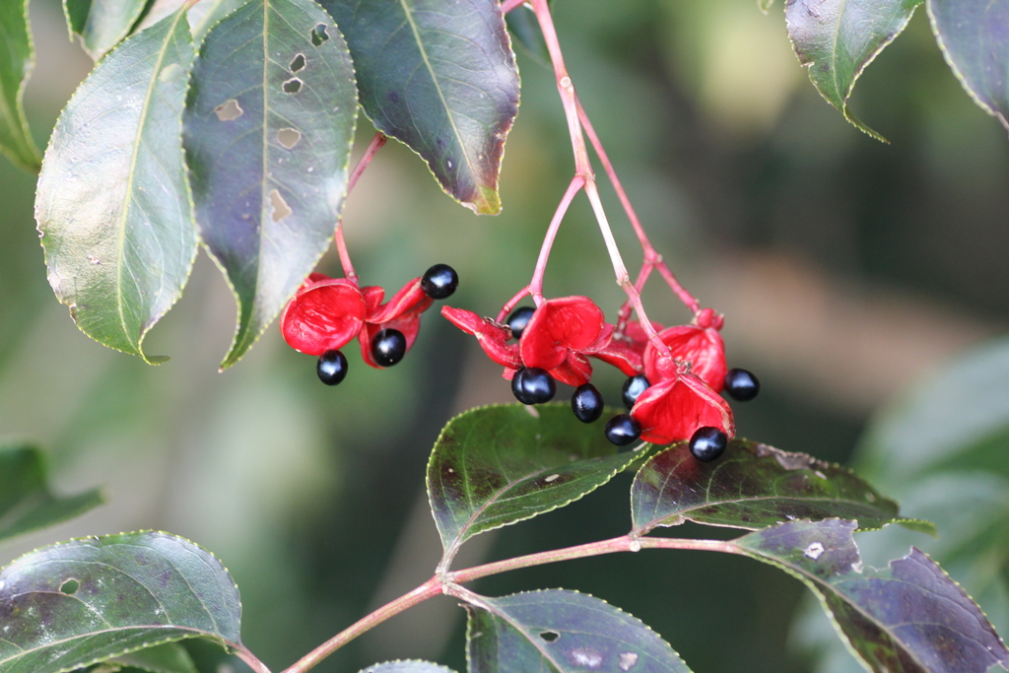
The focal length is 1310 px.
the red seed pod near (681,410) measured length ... 1.5 centimeters
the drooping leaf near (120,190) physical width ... 2.1 centimeters
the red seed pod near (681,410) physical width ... 1.0 centimeters
